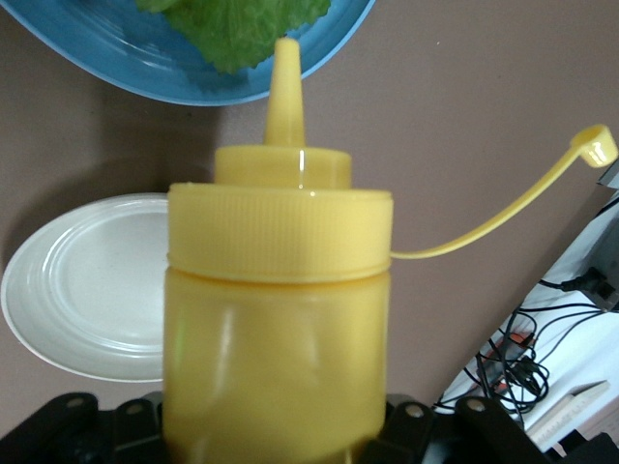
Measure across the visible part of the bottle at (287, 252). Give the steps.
Real size ≈ 5.4 cm
Edge pixels: (169, 249), (389, 256)
Size in the image = √((389 - 169)² + (256 - 249)²) = 220 px
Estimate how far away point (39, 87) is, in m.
0.201
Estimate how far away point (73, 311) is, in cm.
29.1
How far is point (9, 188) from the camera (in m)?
0.226
